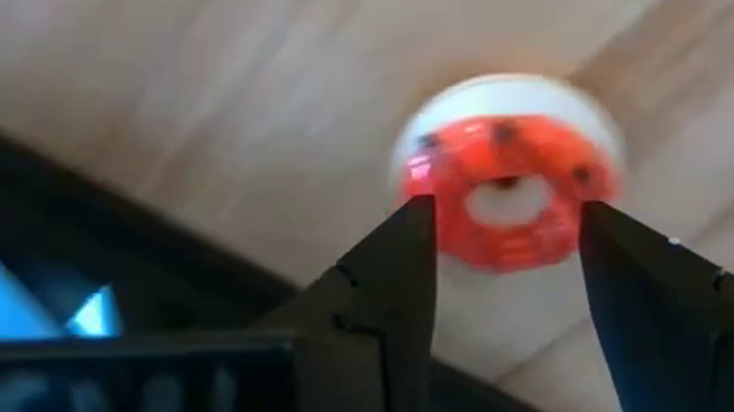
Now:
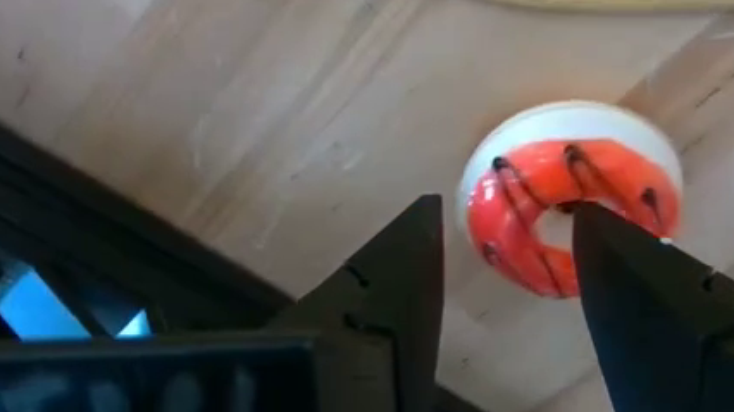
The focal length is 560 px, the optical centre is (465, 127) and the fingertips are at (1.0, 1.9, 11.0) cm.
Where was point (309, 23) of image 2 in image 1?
out of view
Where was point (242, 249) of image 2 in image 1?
[206, 222]
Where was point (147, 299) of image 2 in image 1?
[108, 277]
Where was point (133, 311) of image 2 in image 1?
[91, 290]
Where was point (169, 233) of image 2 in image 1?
[128, 209]
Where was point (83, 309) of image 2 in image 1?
[37, 290]
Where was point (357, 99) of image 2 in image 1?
[313, 59]
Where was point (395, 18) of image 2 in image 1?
out of view
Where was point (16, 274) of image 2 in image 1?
out of view
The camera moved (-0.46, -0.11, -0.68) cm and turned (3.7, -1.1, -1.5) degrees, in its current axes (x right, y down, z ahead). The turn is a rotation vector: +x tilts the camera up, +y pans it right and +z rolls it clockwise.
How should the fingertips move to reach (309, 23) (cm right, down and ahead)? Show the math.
Same point in image 1: out of view, so can't triangulate
Estimated depth: about 12.0 cm
Right of the camera = (x - centre x) * depth / focal length = (309 - 465) * 12.0 / 560 = -3.3 cm
Down from the camera = (y - centre y) * depth / focal length = (23 - 127) * 12.0 / 560 = -2.2 cm
Offset = (right, down, depth) - fingertips = (-3.3, -2.2, 12.0) - (1.0, 1.9, 11.0) = (-4.3, -4.1, 1.0) cm
Between the fingers? no
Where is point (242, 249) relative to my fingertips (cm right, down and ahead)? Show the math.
Same point in image 1: (206, 222)
Lens distortion: small
Corrected for the turn = (206, 222) rotated by (-3.7, 1.1, 1.5) degrees = (213, 252)
Shift in x = 213 - 242 = -29 px
Pixels from centre = 213 - 465 = -252 px
Depth = (focal length * move right - pixels from centre * move ahead) / shift = (560 * (-0.46) - (-252) * (-0.68)) / (-29) = (-257.6 - 171.36) / (-29) = -428.96 / (-29) = 14.8 cm
Right of the camera = (x - centre x) * depth / focal length = (242 - 465) * 14.8 / 560 = -5.9 cm
Down from the camera = (y - centre y) * depth / focal length = (249 - 127) * 14.8 / 560 = 3.2 cm
Offset = (right, down, depth) - fingertips = (-5.9, 3.2, 14.8) - (1.0, 1.9, 11.0) = (-6.9, 1.3, 3.8) cm
Between the fingers? no
